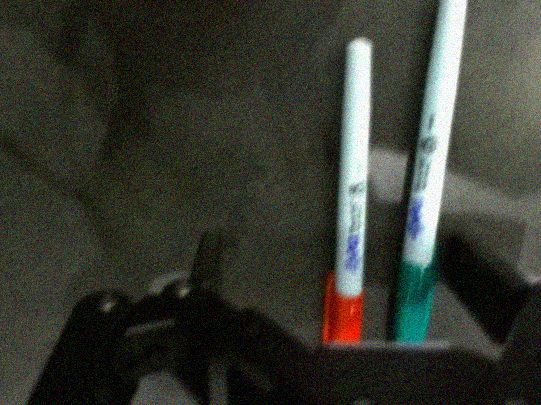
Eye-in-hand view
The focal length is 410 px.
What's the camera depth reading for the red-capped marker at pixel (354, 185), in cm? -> 14.9
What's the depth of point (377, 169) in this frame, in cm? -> 15.6
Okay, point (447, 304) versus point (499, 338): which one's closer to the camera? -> point (499, 338)
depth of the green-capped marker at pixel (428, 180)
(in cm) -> 14.6
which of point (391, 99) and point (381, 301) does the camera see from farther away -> point (381, 301)
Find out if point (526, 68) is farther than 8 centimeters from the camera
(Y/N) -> Y
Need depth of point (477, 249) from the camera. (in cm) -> 14.4
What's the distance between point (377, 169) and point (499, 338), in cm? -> 6.8
